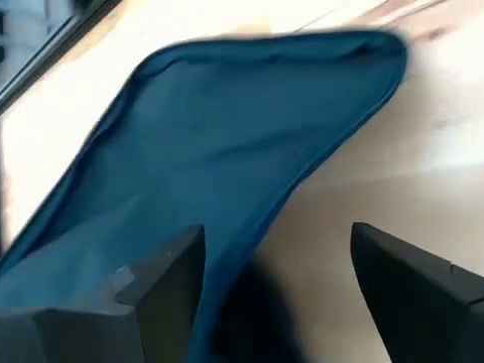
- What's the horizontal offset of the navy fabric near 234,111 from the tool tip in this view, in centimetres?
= left: 2.3
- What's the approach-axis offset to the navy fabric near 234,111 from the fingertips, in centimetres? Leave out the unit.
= 15.0
